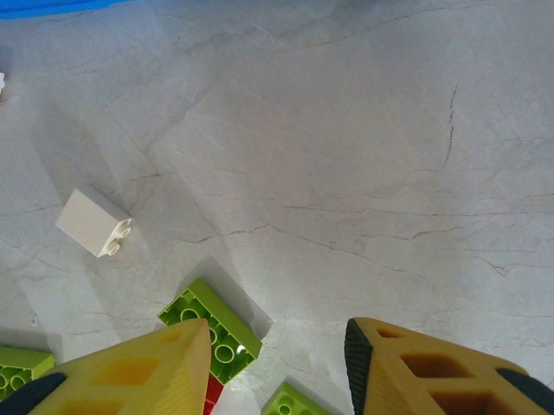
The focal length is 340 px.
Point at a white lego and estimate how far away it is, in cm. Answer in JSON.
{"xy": [91, 220], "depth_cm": 22.6}
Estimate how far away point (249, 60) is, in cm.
20.9
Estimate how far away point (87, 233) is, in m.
0.227
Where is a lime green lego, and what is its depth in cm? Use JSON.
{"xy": [235, 346], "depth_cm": 22.0}
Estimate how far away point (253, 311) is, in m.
0.234
